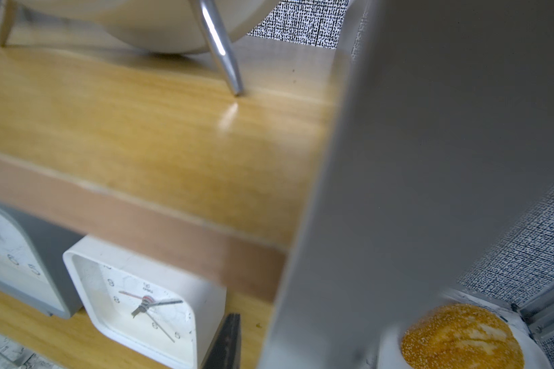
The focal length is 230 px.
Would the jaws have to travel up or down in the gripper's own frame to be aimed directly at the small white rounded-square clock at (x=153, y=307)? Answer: Down.
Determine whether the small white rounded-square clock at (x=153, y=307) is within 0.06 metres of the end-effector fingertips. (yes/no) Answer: No.
